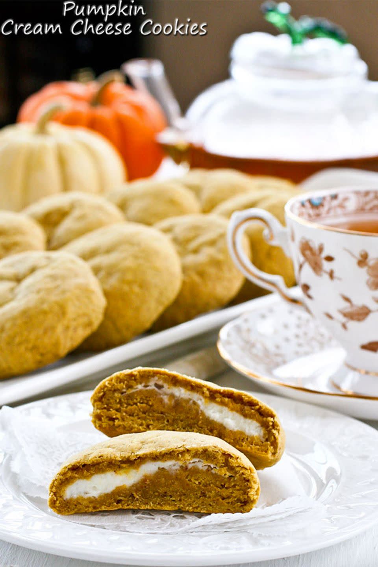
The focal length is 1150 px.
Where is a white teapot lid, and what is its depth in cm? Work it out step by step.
Location: (297, 56)
Opposite edges: (231, 50), (366, 64)
Size in pixels = √((366 − 231)² + (64 − 50)²) = 136 px
Actual size ≈ 8.5 cm
Depth = focal length × actual size / size in pixels = 1150 × 8.5 / 136 = 71.9 cm
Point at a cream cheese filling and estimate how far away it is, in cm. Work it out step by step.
Location: (123, 477)
Opposite edges: (64, 492), (213, 465)
Size in pixels = √((213 − 64)² + (492 − 465)²) = 151 px
Actual size ≈ 4.8 cm
Depth = focal length × actual size / size in pixels = 1150 × 4.8 / 151 = 36.6 cm
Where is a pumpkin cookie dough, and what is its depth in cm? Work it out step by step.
Location: (156, 475)
Opposite edges: (54, 478), (256, 473)
Size in pixels = √((256 − 54)² + (478 − 473)²) = 202 px
Actual size ≈ 6.4 cm
Depth = focal length × actual size / size in pixels = 1150 × 6.4 / 202 = 36.4 cm
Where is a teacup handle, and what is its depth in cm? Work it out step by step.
Location: (271, 239)
Opposite edges: (239, 211), (291, 302)
Size in pixels = √((291 − 239)² + (302 − 211)²) = 105 px
Actual size ≈ 4.5 cm
Depth = focal length × actual size / size in pixels = 1150 × 4.5 / 105 = 49.3 cm
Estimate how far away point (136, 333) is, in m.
0.49
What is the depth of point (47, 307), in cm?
45.2
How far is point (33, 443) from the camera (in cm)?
39.7
